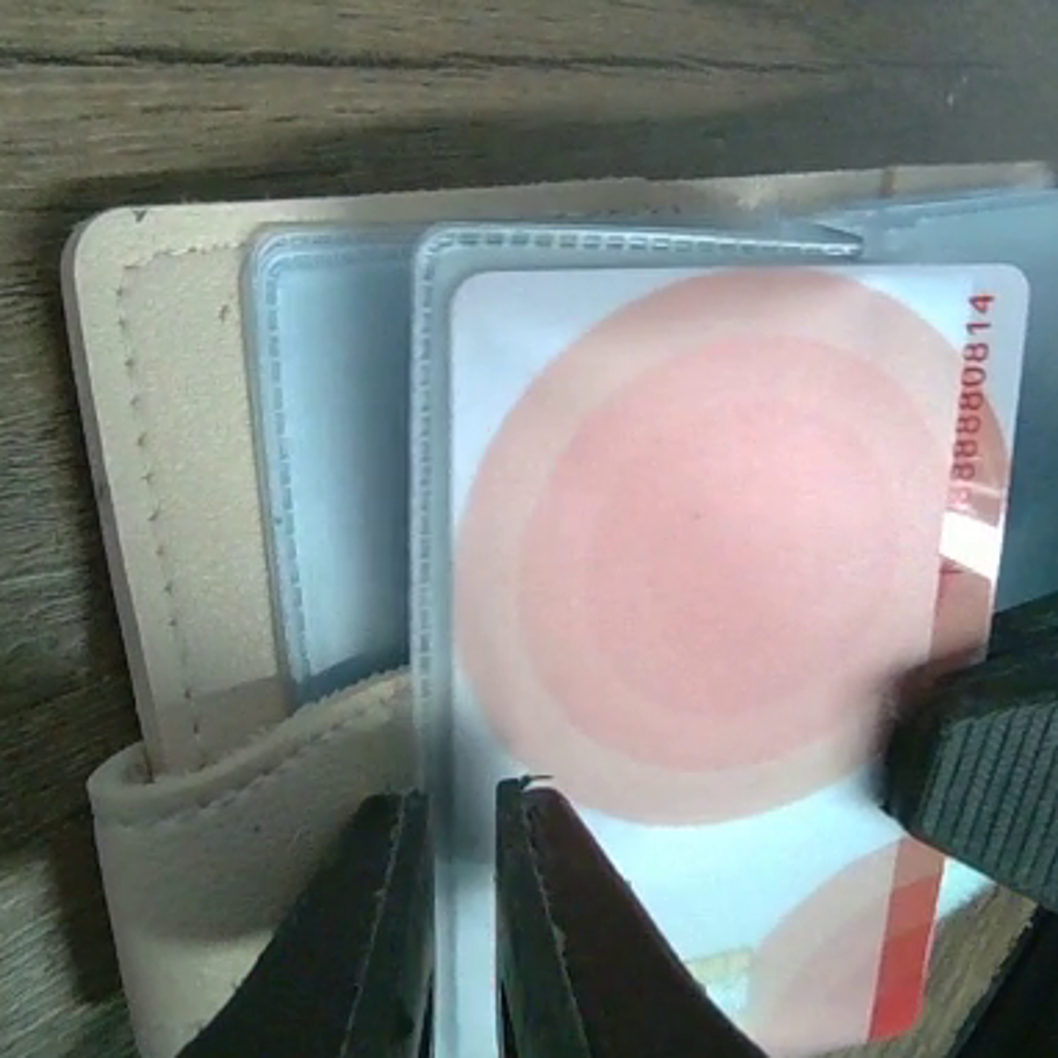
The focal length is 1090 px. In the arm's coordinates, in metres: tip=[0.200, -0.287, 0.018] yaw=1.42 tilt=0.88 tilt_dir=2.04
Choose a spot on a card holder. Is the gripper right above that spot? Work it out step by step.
Card holder: at (156, 483)
Going straight down, the gripper lands at: (461, 858)
Error right in the image ≈ -0.025 m
Error up in the image ≈ 0.033 m
Image right, in the arm's axes = (cos(yaw), sin(yaw)) = (cos(1.42), sin(1.42)) = (0.150, 0.989)
Image up, in the arm's axes = (-sin(yaw), cos(yaw)) = (-0.989, 0.150)
Move = error right × image right + error up × image up = -0.025 × (0.150, 0.989) + 0.033 × (-0.989, 0.150) = (-0.036, -0.020) m
Goal = tip + move = (0.200, -0.287) + (-0.036, -0.020) = (0.164, -0.307) m
Distance to move = √((-0.036)² + (-0.020)²) = 0.041 m
Lined up (within 0.02 m)? 0.041 ≥ 0.02, so no
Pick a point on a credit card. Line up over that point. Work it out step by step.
Credit card: at (696, 594)
Going straight down, the gripper lands at: (461, 858)
Error right in the image ≈ 0.017 m
Error up in the image ≈ 0.023 m
Image right, in the arm's axes = (cos(yaw), sin(yaw)) = (cos(1.42), sin(1.42)) = (0.150, 0.989)
Image up, in the arm's axes = (-sin(yaw), cos(yaw)) = (-0.989, 0.150)
Move = error right × image right + error up × image up = 0.017 × (0.150, 0.989) + 0.023 × (-0.989, 0.150) = (-0.020, 0.020) m
Goal = tip + move = (0.200, -0.287) + (-0.020, 0.020) = (0.180, -0.267) m
Distance to move = √((-0.020)² + 0.020²) = 0.028 m
Lined up already (within 0.02 m)? 0.028 ≥ 0.02, so no
